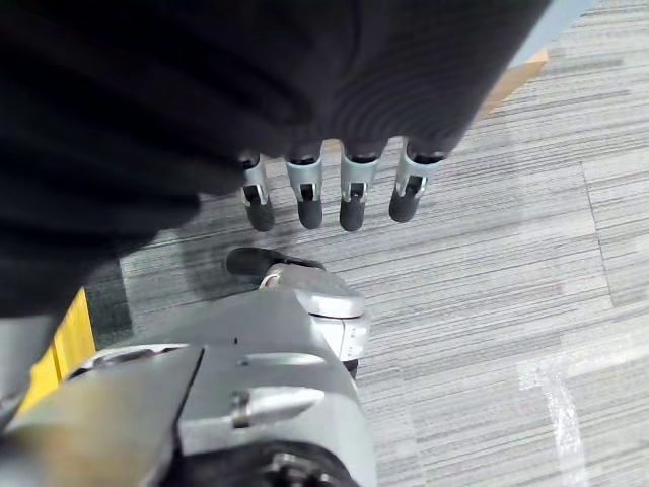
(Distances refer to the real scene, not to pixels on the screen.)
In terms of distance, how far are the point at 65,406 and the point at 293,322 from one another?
10.1 cm

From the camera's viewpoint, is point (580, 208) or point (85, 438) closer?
point (85, 438)

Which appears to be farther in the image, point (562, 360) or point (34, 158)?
point (562, 360)

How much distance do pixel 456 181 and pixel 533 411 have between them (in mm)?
462

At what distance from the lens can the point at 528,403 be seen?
608 millimetres

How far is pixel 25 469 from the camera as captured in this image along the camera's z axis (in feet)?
0.237

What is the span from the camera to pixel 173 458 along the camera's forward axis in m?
0.077

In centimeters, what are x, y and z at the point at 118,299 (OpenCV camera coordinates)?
(-34.5, 7.3, 57.9)

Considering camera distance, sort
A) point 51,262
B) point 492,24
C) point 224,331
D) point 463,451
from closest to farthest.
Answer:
point 492,24 → point 51,262 → point 224,331 → point 463,451

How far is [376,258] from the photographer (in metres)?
0.608

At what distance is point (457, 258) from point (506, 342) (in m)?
0.185

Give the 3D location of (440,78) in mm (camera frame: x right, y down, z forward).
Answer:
(31, -43, 77)

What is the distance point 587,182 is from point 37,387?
0.958 metres

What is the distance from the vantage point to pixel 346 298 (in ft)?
0.992

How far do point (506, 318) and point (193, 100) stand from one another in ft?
2.281

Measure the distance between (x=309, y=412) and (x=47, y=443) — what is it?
0.068 meters

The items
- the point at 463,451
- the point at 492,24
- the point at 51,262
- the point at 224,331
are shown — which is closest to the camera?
the point at 492,24

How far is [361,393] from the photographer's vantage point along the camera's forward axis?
23.58 inches

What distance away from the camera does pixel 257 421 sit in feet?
0.292

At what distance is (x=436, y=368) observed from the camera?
0.607 metres

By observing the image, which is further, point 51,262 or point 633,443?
point 633,443

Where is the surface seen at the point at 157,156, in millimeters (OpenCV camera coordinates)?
(-40, -27, 84)

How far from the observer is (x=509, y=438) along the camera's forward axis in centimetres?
60.3
